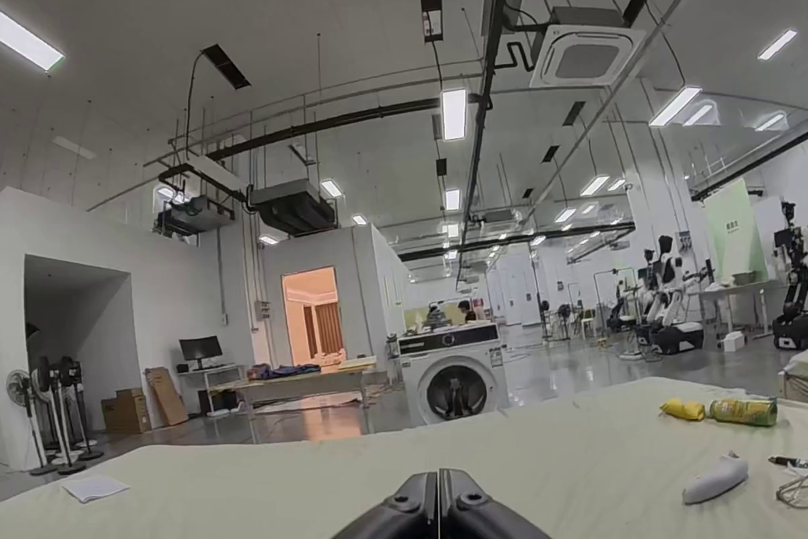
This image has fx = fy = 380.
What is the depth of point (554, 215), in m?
8.633
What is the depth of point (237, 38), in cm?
397.6
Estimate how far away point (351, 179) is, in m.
8.741
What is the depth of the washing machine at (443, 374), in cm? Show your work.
Actual span ≈ 58.2 cm
Edge pixels: (404, 382), (503, 363)
Span in the image = √((503 − 404)² + (382 − 363)²) = 101 px
Distance = focal length × actual span / span in the image = 380 × 58.2 / 101 = 219.0 cm
